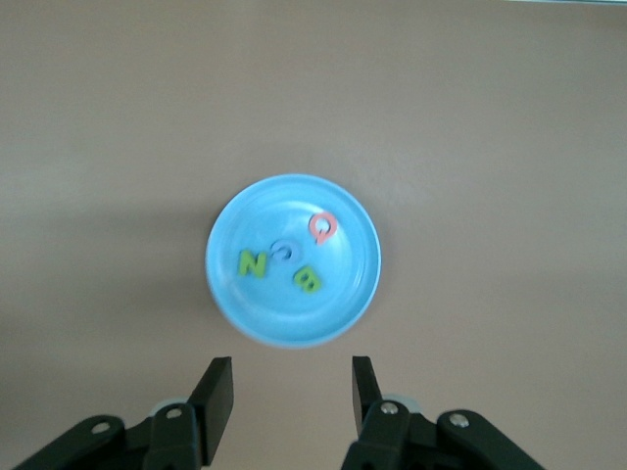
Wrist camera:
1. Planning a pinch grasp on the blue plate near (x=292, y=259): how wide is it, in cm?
19.8cm.
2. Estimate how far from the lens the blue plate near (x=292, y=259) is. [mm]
444mm.
